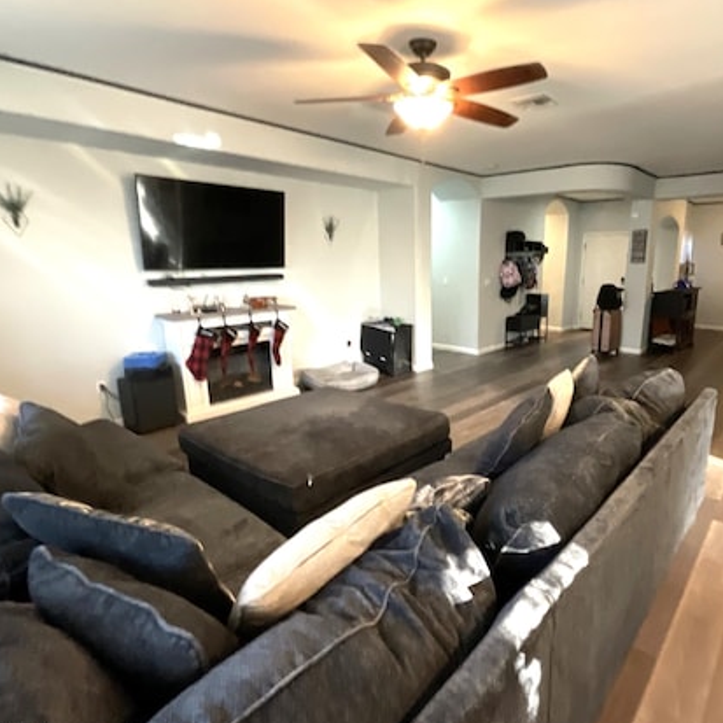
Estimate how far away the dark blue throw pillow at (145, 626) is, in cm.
78.3
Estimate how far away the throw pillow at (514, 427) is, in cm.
168.6
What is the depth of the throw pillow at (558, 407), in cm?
190.2
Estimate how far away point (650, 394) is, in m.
2.154
